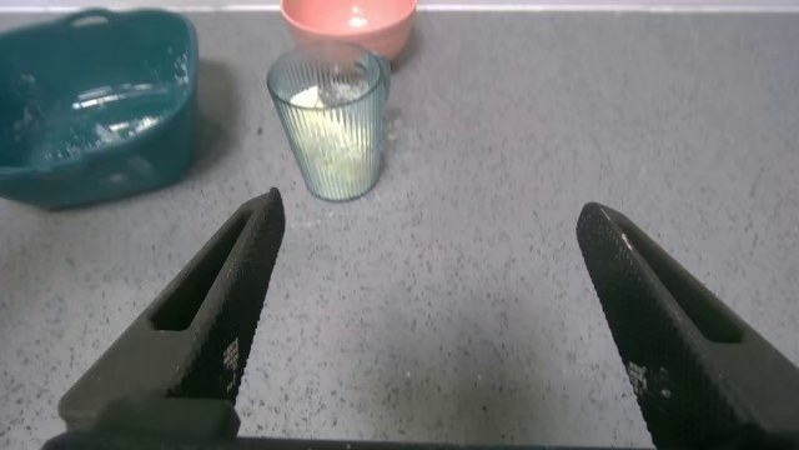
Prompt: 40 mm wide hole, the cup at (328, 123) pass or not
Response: no

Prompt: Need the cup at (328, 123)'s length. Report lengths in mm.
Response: I make the cup at (328, 123) about 127 mm.

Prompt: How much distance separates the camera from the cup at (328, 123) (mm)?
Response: I'd estimate 289 mm.

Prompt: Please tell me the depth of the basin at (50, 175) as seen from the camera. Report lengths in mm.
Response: 295 mm, roughly.

